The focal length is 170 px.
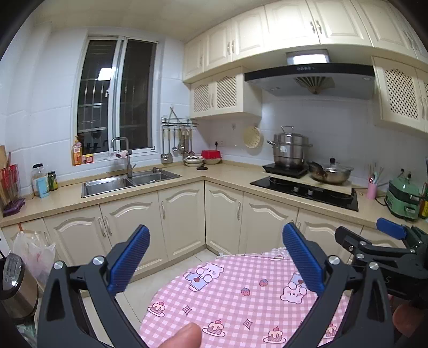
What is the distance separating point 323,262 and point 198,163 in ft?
5.748

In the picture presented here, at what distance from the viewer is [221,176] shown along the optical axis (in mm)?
1372

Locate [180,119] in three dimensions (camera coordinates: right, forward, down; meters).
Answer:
(-0.398, 1.759, -0.676)

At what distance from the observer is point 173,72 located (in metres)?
1.547

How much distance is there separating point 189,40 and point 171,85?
25.80 inches

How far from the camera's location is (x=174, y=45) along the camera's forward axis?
4.714 feet

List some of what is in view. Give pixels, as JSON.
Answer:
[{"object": "white plastic bag", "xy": [34, 257]}, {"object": "steel kettle", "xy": [16, 289]}]

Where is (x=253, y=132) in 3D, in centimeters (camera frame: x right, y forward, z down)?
(37.7, 157.9, -45.9)

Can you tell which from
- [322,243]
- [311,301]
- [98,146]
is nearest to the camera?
[311,301]

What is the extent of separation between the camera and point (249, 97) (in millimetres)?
1331

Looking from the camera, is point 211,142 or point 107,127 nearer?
point 107,127

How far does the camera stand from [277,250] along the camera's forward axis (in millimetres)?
573

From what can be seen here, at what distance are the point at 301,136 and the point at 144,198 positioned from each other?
1.171 m

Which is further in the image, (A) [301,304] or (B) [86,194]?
(B) [86,194]

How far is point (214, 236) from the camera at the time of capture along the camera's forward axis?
4.757 ft

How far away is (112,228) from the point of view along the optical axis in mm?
904

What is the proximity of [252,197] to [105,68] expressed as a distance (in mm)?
1841

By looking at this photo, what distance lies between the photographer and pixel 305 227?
826 mm
